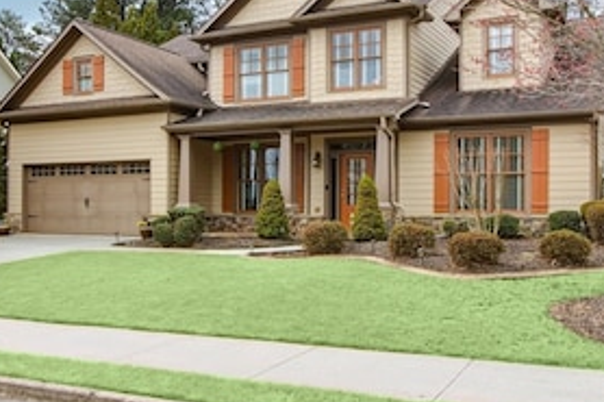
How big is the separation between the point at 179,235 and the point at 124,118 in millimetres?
5515

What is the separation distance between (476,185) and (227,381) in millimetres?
11708

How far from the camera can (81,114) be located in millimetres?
22124

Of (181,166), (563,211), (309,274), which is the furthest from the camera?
(181,166)

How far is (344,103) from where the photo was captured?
19.7m

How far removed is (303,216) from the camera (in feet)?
66.0

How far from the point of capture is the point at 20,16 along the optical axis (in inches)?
1970

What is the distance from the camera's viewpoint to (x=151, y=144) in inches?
834

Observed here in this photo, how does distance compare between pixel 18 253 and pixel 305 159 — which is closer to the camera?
pixel 18 253

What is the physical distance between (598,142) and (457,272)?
668 cm

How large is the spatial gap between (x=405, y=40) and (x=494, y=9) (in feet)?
7.40

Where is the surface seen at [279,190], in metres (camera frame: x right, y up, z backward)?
(-0.56, 0.29, -18.80)

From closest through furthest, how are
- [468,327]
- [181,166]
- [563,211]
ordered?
[468,327] → [563,211] → [181,166]

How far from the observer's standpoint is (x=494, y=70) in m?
18.7

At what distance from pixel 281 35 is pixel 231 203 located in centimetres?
491

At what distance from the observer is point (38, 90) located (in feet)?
76.0

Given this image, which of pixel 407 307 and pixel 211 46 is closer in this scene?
pixel 407 307

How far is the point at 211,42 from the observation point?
72.0 feet

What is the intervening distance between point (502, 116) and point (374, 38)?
398 centimetres

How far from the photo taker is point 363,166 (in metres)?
20.1

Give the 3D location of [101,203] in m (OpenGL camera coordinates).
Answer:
(-5.80, -0.03, -22.27)

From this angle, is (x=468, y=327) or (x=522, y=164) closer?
(x=468, y=327)

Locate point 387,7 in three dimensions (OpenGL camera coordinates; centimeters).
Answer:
(210, 475, -1854)
